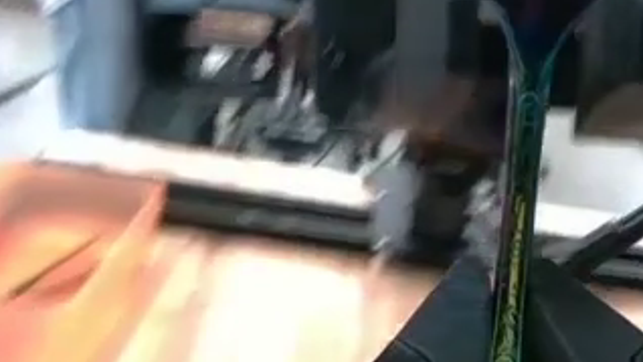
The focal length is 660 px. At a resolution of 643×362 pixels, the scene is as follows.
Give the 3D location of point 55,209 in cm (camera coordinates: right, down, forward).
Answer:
(-20.7, 2.2, 57.1)

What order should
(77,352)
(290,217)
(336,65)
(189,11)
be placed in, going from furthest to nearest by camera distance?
(290,217)
(77,352)
(189,11)
(336,65)

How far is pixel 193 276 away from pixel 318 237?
0.389ft

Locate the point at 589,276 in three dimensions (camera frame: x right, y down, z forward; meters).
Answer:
(0.259, 0.093, 0.602)

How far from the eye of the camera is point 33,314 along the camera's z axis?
1.276 ft

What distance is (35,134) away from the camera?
3.211m

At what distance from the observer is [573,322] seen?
2.94 inches

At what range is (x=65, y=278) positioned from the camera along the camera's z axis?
0.527m

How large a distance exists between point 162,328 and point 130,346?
2.7 cm

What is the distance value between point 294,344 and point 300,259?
123mm

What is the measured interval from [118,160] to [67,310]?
34.6 cm

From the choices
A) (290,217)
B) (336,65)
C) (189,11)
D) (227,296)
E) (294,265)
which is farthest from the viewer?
(290,217)

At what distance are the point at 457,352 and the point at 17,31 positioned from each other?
502.0cm

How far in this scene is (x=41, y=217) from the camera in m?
0.570

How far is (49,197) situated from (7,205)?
2.9 cm

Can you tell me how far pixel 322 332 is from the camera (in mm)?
500

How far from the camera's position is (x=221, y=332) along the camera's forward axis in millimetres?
488

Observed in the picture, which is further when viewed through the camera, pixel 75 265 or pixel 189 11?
pixel 75 265

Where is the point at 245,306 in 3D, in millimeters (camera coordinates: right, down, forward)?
(-55, 96, 522)

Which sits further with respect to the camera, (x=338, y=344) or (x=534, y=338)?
(x=338, y=344)

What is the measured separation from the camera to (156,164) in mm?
721

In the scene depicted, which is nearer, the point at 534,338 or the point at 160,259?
the point at 534,338

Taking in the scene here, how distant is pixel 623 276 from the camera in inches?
23.51
